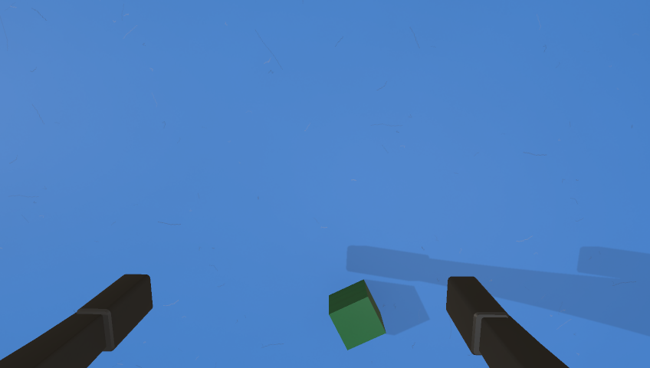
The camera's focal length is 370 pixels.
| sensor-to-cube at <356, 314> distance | 15.7cm |
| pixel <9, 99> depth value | 16.3cm |
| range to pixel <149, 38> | 15.9cm |
